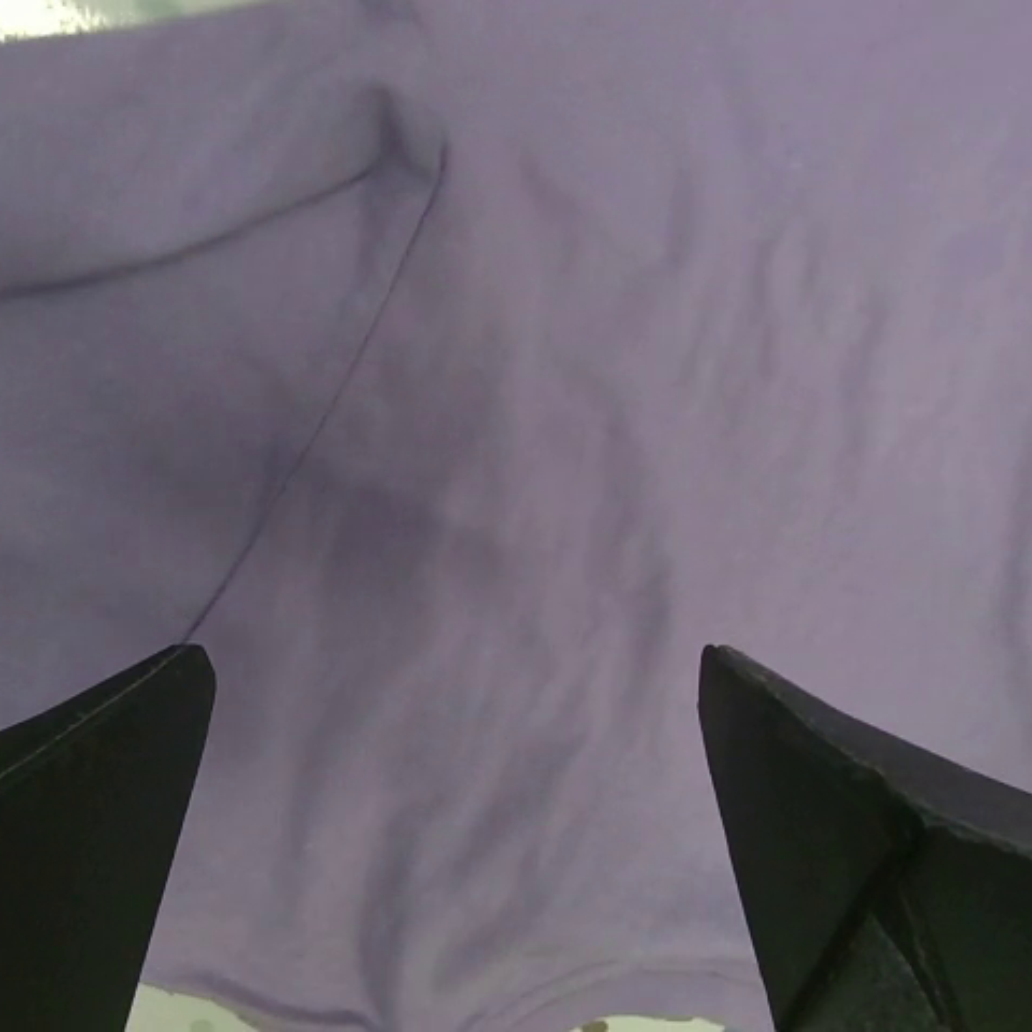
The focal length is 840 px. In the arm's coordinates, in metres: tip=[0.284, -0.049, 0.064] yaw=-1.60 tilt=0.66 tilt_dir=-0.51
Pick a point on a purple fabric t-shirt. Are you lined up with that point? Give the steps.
Purple fabric t-shirt: at (448, 360)
Spot straight below the gripper: (383, 570)
Gap right in the image: about 0.016 m
Gap up in the image: about 0.048 m
Image right, in the arm's axes = (cos(yaw), sin(yaw)) = (cos(-1.60), sin(-1.60)) = (-0.029, -1.000)
Image up, in the arm's axes = (-sin(yaw), cos(yaw)) = (1.000, -0.029)
Move = gap right * image right + gap up * image up = 0.016 * (-0.029, -1.000) + 0.048 * (1.000, -0.029) = (0.048, -0.017) m
Target = tip + move = (0.284, -0.049) + (0.048, -0.017) = (0.332, -0.066) m
Length of the move = sqrt(0.048^2 + (-0.017)^2) = 0.051 m
Lined up (within 0.02 m)? 0.051 >= 0.02, so no
